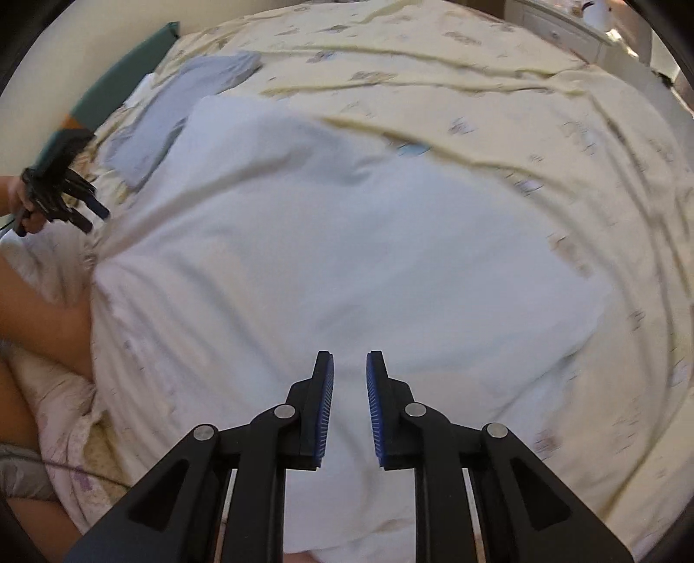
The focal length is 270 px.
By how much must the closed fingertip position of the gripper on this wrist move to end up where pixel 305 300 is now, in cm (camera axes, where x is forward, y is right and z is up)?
(8.4, -3.4, 2.6)

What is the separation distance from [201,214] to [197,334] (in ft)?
0.44

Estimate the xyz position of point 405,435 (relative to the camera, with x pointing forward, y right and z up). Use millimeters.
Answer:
(60, 15, -39)

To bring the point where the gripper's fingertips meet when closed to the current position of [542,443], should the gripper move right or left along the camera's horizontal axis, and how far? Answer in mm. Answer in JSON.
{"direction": "right", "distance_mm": 165}

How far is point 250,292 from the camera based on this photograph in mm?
222

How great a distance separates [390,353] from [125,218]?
17.90 inches

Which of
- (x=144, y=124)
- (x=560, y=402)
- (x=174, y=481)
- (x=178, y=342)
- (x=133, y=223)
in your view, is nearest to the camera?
(x=174, y=481)

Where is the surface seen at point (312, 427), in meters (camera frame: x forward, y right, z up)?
(0.067, -0.009, -0.040)

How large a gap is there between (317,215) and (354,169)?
0.188 feet

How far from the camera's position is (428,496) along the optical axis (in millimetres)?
39

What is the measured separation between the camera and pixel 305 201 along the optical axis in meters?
0.24

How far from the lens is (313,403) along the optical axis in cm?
7.6

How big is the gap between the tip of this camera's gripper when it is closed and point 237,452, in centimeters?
7.9

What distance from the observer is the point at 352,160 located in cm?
23.5

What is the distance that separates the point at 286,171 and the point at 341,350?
0.18 m

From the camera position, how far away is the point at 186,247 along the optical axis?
0.25 metres

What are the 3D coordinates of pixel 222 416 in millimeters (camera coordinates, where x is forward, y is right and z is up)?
(191, -106, -112)

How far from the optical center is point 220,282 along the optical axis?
0.756 ft

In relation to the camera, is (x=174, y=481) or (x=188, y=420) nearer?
(x=174, y=481)

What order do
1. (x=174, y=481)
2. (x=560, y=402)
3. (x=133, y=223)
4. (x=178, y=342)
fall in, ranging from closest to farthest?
(x=174, y=481)
(x=560, y=402)
(x=178, y=342)
(x=133, y=223)

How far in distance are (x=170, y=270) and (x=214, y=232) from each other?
71 mm

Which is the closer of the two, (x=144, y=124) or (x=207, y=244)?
(x=207, y=244)

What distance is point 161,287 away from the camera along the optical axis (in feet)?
0.81

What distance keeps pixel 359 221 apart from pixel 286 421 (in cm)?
18.5

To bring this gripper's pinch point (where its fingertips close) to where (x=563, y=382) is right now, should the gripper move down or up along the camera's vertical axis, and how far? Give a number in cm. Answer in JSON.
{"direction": "down", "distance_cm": 4.5}

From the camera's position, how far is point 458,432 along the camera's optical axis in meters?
0.06
